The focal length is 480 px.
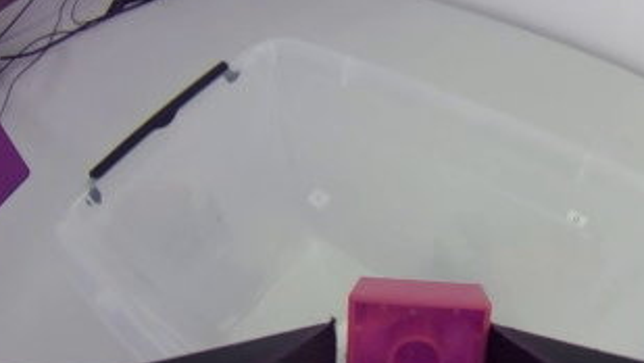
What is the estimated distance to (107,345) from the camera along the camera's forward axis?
37.6 cm

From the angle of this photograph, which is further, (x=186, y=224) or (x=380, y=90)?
(x=186, y=224)

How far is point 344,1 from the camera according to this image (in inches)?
26.79

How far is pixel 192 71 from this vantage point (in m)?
0.624

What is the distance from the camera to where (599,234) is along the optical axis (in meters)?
0.209

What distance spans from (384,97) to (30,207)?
485 millimetres

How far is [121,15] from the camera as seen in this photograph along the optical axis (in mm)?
826

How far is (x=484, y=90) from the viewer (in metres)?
0.497

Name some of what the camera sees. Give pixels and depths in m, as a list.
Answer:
- pink brick [417,349]: 0.120 m

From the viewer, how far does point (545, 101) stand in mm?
474

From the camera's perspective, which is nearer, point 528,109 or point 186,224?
point 186,224

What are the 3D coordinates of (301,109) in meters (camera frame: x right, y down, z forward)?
(-0.015, -0.048, 0.314)

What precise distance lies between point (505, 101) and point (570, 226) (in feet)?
0.960

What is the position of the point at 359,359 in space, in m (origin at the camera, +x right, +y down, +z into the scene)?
(0.009, 0.049, 0.125)

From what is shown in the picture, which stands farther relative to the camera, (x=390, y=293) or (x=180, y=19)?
(x=180, y=19)

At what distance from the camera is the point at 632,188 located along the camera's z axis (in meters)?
0.181

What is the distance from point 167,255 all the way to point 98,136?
358 mm

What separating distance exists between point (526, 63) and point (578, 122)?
11.3 cm
